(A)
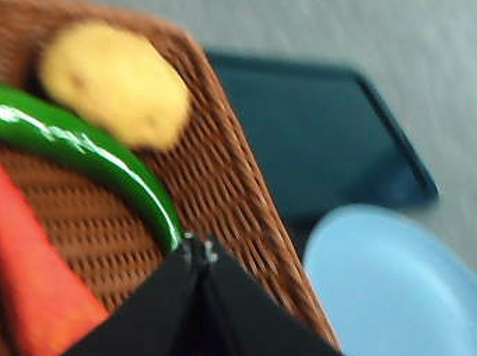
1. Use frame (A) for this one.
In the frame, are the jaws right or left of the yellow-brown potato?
right
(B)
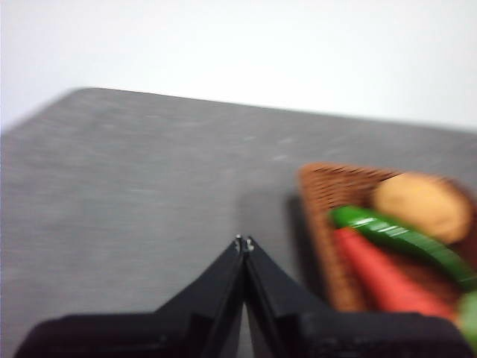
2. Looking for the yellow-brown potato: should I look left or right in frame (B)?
right
